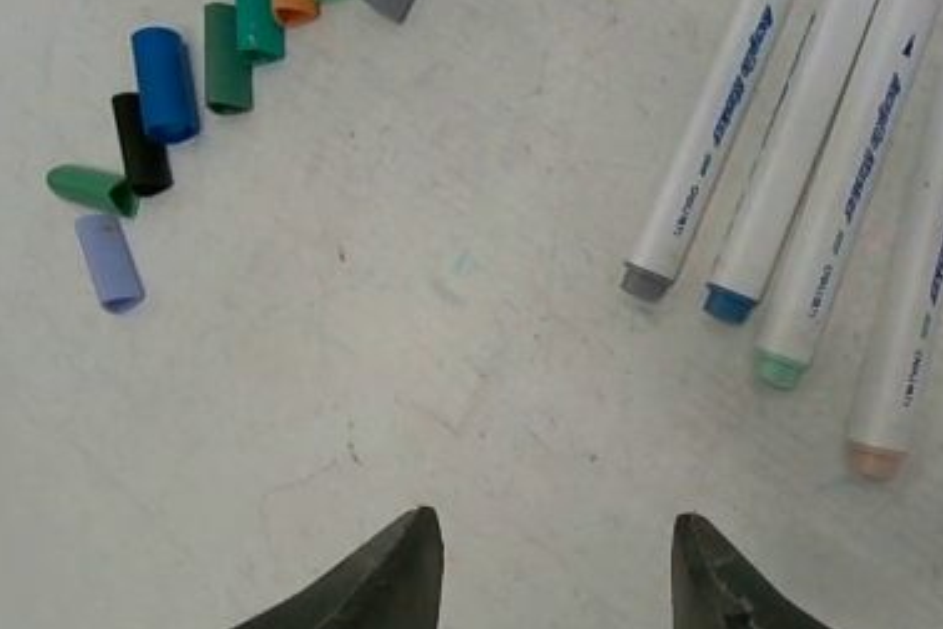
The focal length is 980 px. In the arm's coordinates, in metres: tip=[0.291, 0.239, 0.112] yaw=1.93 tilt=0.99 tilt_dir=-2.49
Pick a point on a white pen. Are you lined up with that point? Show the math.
White pen: at (896, 365)
Spot straight below the gripper: (726, 512)
Offset right in the image ~ 0.041 m
Offset up in the image ~ 0.033 m
Image right, in the arm's axes = (cos(yaw), sin(yaw)) = (cos(1.93), sin(1.93)) = (-0.352, 0.936)
Image up, in the arm's axes = (-sin(yaw), cos(yaw)) = (-0.936, -0.352)
Move = offset right * image right + offset up * image up = 0.041 * (-0.352, 0.936) + 0.033 * (-0.936, -0.352) = (-0.045, 0.027) m
New position = tip + move = (0.291, 0.239) + (-0.045, 0.027) = (0.246, 0.266) m
Distance to move = sqrt((-0.045)**2 + 0.027**2) = 0.052 m
Lined up (within 0.02 m)? 0.052 >= 0.02, so no
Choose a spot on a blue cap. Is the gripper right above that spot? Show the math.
Blue cap: at (103, 240)
Spot straight below the gripper: (726, 512)
Offset right in the image ~ -0.200 m
Offset up in the image ~ 0.081 m
Image right, in the arm's axes = (cos(yaw), sin(yaw)) = (cos(1.93), sin(1.93)) = (-0.352, 0.936)
Image up, in the arm's axes = (-sin(yaw), cos(yaw)) = (-0.936, -0.352)
Move = offset right * image right + offset up * image up = -0.200 * (-0.352, 0.936) + 0.081 * (-0.936, -0.352) = (-0.005, -0.216) m
New position = tip + move = (0.291, 0.239) + (-0.005, -0.216) = (0.286, 0.023) m
Distance to move = sqrt((-0.005)**2 + (-0.216)**2) = 0.216 m
Lined up (within 0.02 m)? 0.216 >= 0.02, so no
